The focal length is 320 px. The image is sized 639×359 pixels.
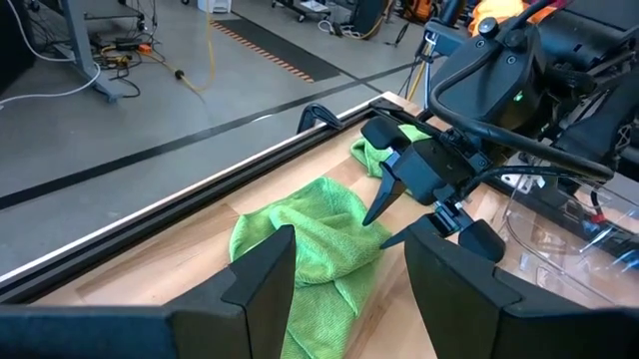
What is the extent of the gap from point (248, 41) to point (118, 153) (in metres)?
2.060

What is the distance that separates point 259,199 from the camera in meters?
0.430

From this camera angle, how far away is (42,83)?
6.285 feet

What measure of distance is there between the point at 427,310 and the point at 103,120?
85.71 inches

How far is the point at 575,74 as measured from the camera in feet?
0.781

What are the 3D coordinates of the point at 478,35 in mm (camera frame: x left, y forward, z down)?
(-116, 239, -110)

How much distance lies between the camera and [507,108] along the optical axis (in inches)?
9.06

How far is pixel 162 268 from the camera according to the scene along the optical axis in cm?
32.5

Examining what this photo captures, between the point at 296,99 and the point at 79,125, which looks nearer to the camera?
the point at 79,125

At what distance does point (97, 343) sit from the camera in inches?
1.43

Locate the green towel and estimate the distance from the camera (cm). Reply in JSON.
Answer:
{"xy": [311, 239], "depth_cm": 34.5}

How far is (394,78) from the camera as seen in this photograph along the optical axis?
11.346 feet

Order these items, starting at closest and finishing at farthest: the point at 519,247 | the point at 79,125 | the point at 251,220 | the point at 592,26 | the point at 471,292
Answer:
1. the point at 471,292
2. the point at 592,26
3. the point at 251,220
4. the point at 519,247
5. the point at 79,125

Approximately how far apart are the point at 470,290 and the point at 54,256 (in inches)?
14.16

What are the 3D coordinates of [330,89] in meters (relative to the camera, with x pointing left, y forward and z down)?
(-0.076, 2.862, -0.826)

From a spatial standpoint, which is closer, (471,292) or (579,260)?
(471,292)

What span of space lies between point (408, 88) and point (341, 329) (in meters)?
0.958

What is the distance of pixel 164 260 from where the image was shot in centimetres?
33.2
